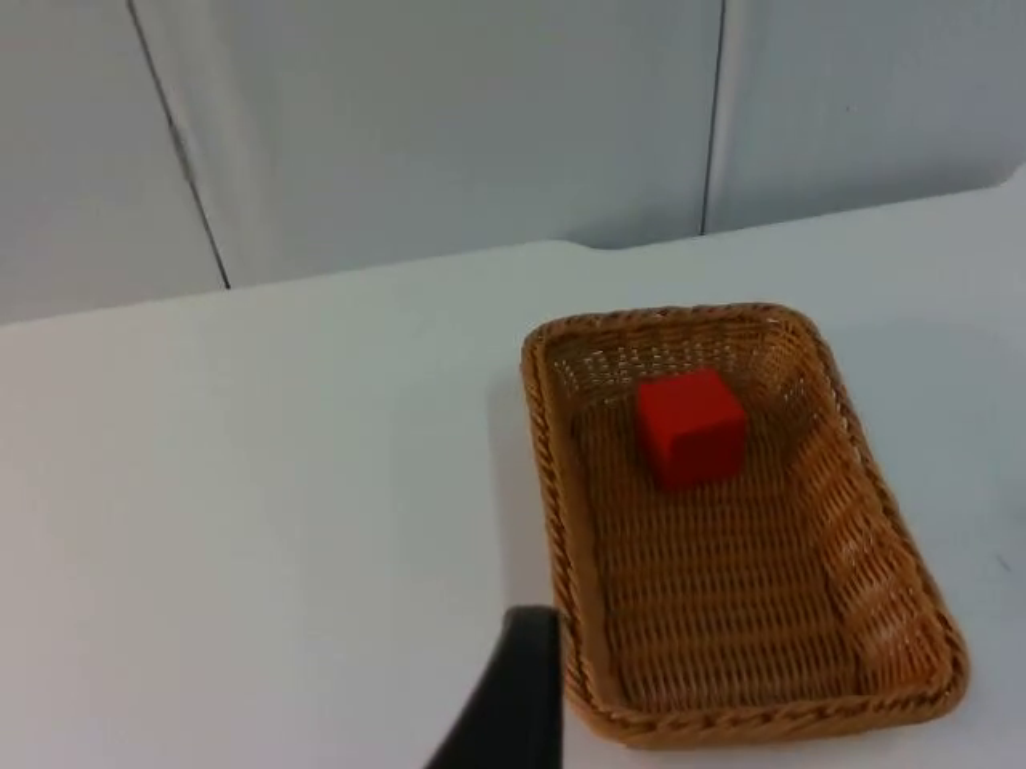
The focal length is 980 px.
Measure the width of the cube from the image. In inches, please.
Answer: 2.7
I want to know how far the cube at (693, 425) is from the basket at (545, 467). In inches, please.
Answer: 3.5
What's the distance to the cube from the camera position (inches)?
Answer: 22.1
